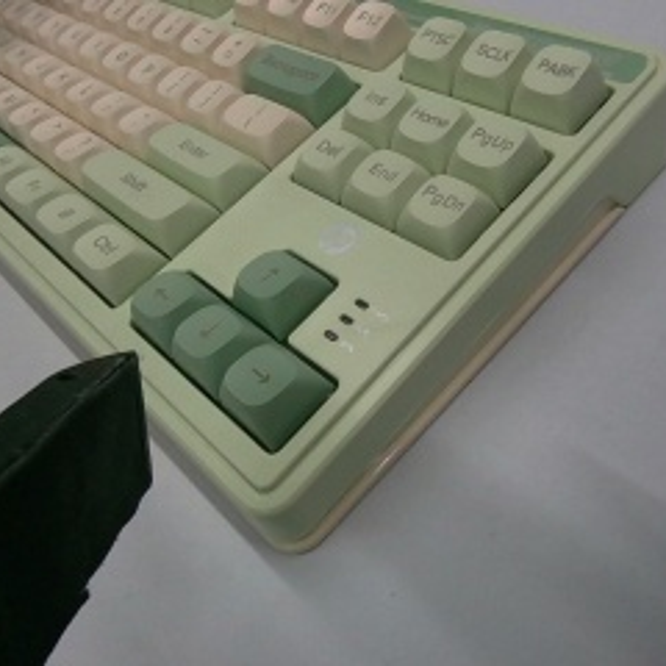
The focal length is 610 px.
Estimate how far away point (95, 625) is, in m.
0.128
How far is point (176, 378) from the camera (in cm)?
13.3
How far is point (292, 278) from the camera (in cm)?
13.6
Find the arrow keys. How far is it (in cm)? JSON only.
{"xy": [228, 331], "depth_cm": 13.0}
